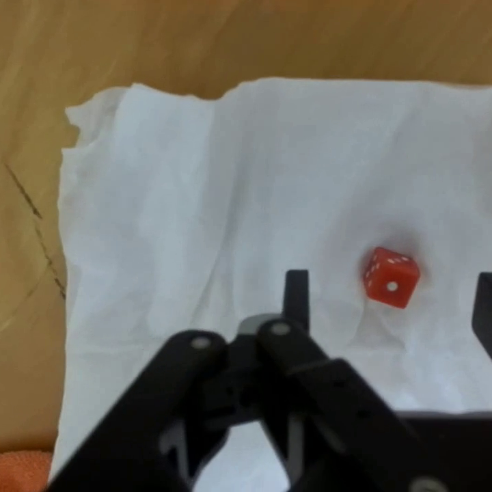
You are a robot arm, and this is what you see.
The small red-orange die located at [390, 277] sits 0.175 metres from the camera.
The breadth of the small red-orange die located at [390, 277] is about 0.019 metres.
